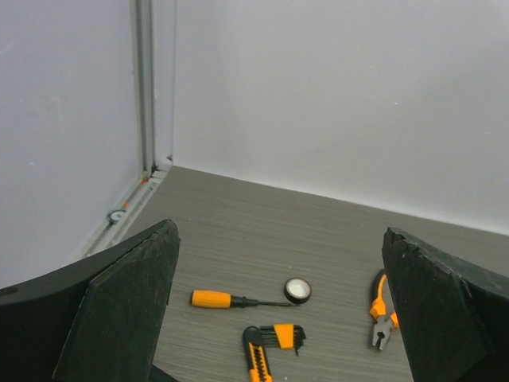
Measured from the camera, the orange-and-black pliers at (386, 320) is 0.513 metres away.
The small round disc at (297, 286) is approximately 0.042 metres in width.
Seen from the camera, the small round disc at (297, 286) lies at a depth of 0.534 metres.
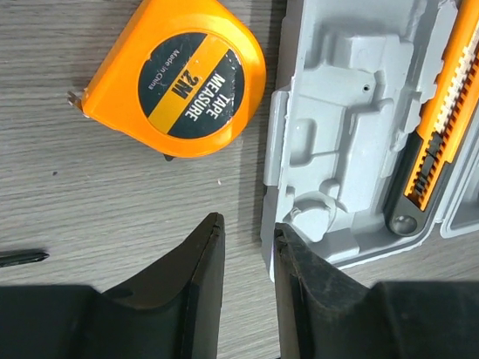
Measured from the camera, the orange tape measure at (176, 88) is 0.139 metres away.
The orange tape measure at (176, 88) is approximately 0.058 metres in width.
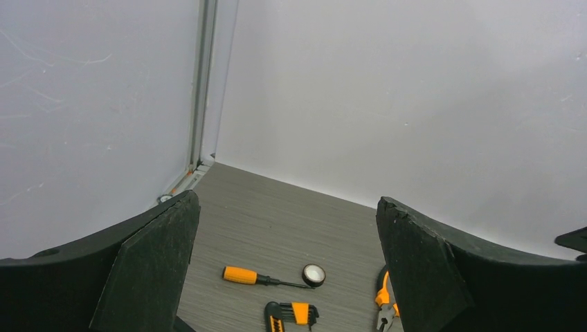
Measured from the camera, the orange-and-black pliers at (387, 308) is 0.506 metres away.
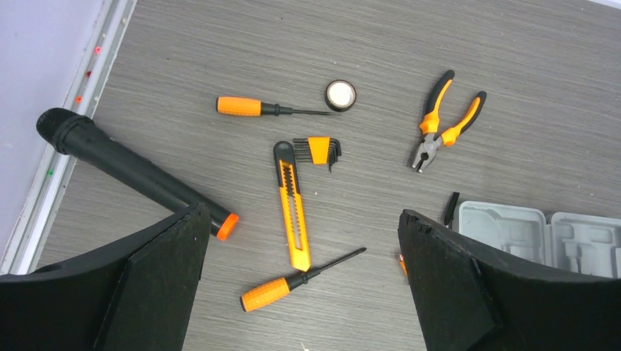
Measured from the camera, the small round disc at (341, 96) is 0.420 metres away.
